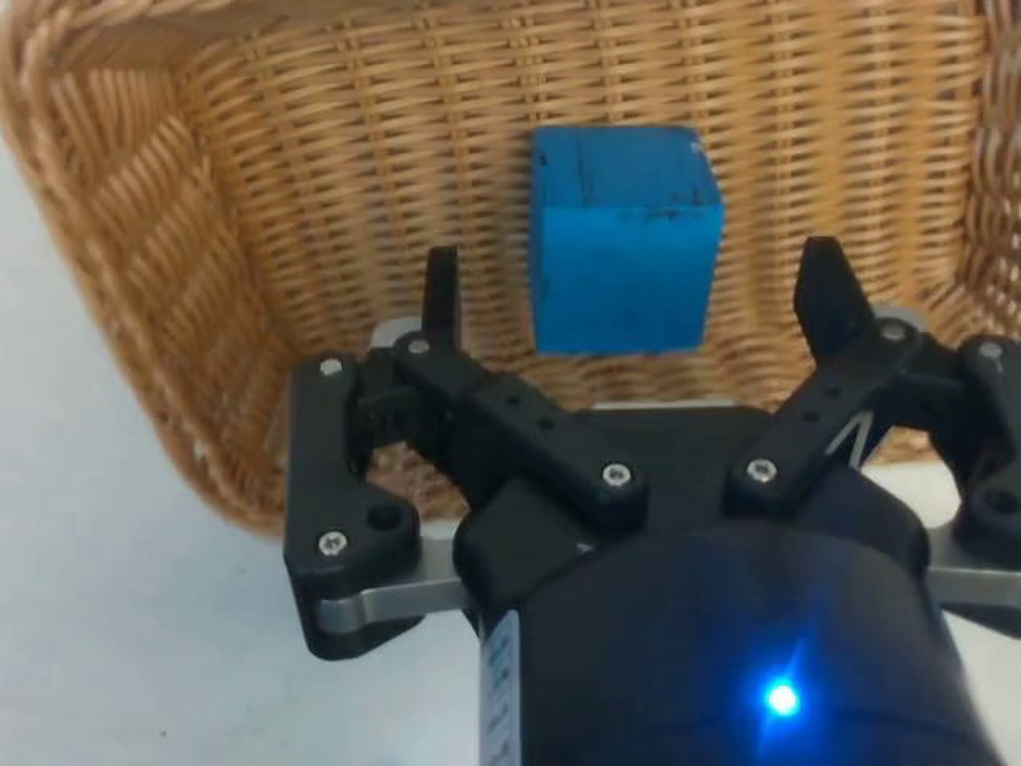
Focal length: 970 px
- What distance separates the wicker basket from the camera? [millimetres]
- 311 mm
